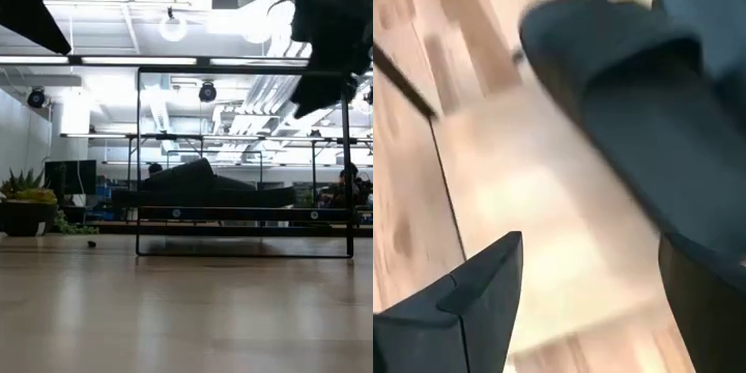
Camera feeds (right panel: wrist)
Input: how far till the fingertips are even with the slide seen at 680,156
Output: 11.8 centimetres.
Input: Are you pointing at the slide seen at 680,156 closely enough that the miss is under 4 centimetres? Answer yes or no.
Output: No.
